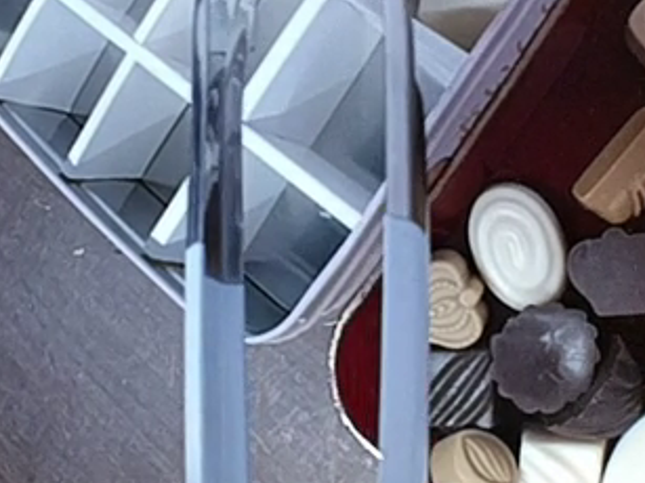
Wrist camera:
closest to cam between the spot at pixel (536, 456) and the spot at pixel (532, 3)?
spot at pixel (532, 3)
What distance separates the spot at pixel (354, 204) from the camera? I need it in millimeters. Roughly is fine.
172
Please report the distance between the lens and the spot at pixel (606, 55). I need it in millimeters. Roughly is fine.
193
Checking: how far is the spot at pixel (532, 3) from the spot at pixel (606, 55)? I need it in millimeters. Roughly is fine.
47
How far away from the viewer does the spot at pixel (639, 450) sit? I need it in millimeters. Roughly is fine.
174
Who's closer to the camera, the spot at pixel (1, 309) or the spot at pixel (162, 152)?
spot at pixel (162, 152)
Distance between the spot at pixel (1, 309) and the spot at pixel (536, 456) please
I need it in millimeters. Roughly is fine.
216
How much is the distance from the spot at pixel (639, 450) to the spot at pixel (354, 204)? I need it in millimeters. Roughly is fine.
102
